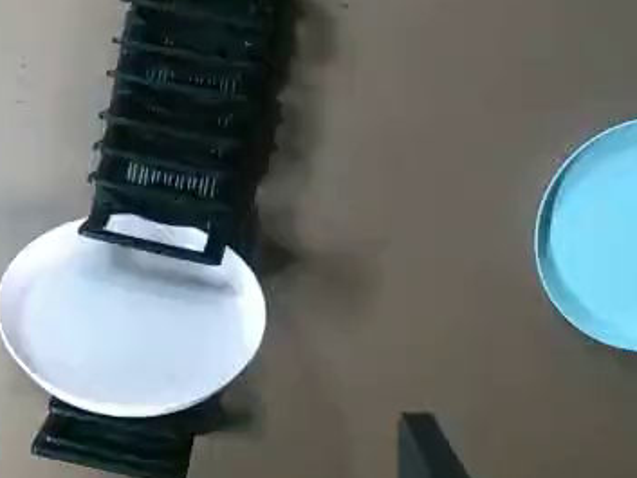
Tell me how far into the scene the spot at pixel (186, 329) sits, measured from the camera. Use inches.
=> 19.5 in
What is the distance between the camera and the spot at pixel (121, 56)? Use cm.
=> 49.3 cm
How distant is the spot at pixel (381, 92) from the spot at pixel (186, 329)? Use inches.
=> 9.2 in
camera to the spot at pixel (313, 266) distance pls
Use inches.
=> 22.6 in
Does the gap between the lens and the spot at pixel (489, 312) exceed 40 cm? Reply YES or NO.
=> YES
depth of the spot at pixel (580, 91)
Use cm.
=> 55.5 cm
